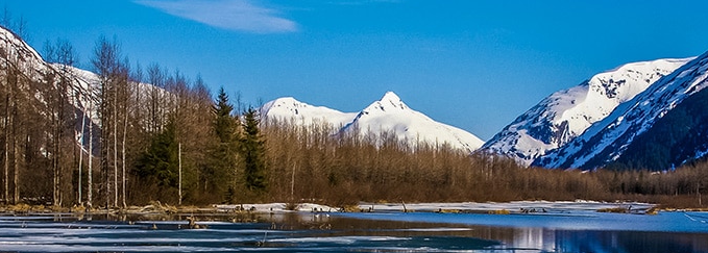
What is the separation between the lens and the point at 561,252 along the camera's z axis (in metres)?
26.2

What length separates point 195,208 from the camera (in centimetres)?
5750

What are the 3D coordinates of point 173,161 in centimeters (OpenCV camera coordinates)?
(-1309, 259, 6197)

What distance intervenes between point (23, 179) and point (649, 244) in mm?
44791

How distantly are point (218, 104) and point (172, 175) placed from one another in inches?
517

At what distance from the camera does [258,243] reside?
26943mm

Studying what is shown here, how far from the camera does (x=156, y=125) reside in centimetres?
7252

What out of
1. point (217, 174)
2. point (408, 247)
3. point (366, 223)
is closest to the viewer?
point (408, 247)

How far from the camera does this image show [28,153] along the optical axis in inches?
2469

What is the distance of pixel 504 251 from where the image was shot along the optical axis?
2608cm

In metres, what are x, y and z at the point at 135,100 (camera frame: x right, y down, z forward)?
(-18.55, -2.19, 72.57)

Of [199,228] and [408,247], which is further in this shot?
[199,228]

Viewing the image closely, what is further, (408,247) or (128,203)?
(128,203)

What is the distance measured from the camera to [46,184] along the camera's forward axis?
61517mm

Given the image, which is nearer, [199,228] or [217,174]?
[199,228]

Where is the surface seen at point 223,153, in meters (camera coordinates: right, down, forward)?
(-10.26, 2.16, 67.15)

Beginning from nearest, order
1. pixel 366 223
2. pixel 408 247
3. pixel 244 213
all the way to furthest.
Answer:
pixel 408 247, pixel 366 223, pixel 244 213

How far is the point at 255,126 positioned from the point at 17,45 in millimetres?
20820

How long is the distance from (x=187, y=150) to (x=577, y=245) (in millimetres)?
40126

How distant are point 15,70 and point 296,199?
25.6m

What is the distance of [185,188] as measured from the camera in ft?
207

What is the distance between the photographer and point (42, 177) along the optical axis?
61.6m

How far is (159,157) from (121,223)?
23991 millimetres
